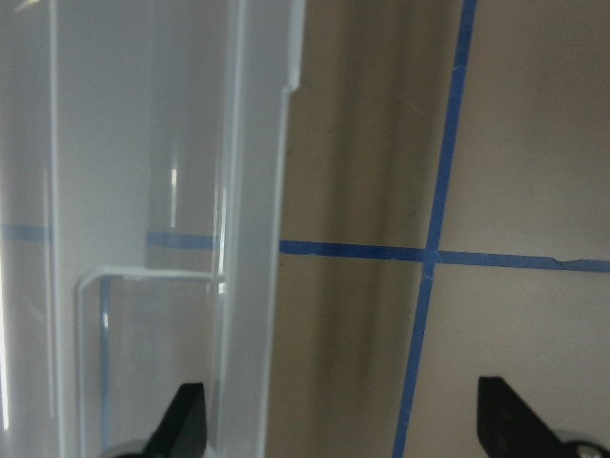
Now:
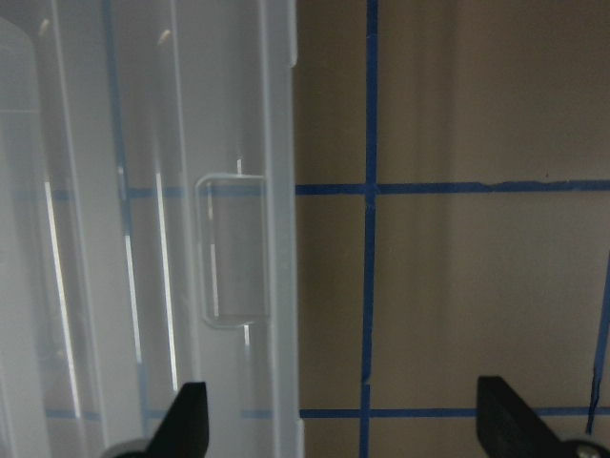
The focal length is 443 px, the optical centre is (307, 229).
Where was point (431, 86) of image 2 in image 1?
[519, 138]
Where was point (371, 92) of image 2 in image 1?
[448, 137]
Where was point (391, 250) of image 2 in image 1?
[444, 331]
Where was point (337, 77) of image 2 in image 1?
[411, 114]
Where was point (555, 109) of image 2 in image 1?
out of view
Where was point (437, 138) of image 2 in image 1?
[516, 202]
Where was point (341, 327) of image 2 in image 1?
[372, 423]
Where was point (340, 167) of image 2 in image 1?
[398, 226]
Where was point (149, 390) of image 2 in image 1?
out of view
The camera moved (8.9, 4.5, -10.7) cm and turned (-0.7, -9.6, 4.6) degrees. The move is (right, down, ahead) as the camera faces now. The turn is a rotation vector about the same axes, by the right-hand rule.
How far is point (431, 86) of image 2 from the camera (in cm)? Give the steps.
In image 1: (519, 138)
Lens distortion: small
Corrected for the turn = (519, 138) rotated by (0.7, 9.6, -4.6) degrees = (610, 101)
Shift in x = 610 - 431 = 179 px
Pixels from centre = 610 - 307 = 303 px
Depth = (focal length * move right - pixels from centre * move ahead) / shift = (443 * 8.9 - 303 * (-10.7)) / 179 = (3942.7 - (-3242.1)) / 179 = 7184.8 / 179 = 40.1 cm
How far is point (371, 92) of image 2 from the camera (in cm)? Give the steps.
In image 1: (448, 137)
Lens distortion: small
Corrected for the turn = (448, 137) rotated by (0.7, 9.6, -4.6) degrees = (527, 110)
Shift in x = 527 - 371 = 156 px
Pixels from centre = 527 - 307 = 220 px
Depth = (focal length * move right - pixels from centre * move ahead) / shift = (443 * 8.9 - 220 * (-10.7)) / 156 = (3942.7 - (-2354)) / 156 = 6296.7 / 156 = 40.4 cm
